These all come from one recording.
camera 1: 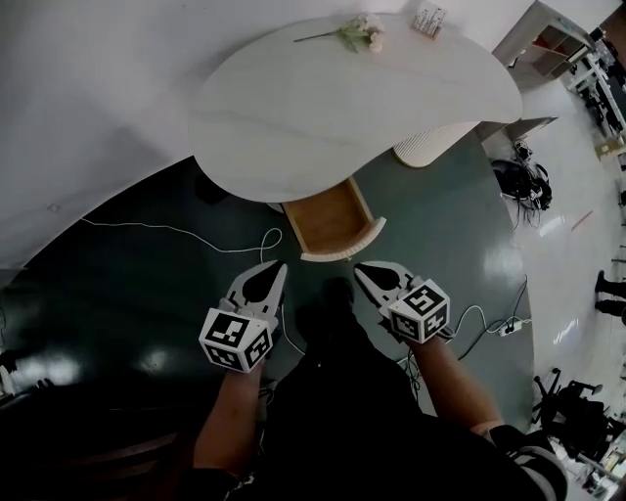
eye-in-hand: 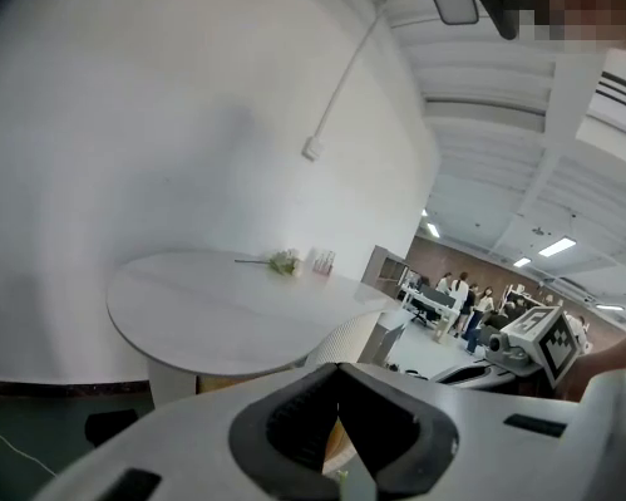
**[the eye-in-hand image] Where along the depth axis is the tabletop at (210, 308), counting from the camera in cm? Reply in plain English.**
The depth is 37 cm.

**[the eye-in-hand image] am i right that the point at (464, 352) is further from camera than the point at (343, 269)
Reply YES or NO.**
YES.

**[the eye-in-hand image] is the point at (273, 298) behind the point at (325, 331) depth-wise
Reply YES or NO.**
YES.

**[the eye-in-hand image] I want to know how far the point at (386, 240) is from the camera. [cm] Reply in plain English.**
Close to 184 cm.

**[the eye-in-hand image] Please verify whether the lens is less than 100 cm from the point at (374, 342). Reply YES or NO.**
NO.

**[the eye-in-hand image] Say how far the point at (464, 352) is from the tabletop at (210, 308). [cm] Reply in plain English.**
Close to 484 cm.

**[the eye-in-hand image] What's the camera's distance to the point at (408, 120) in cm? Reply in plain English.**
Its depth is about 142 cm.

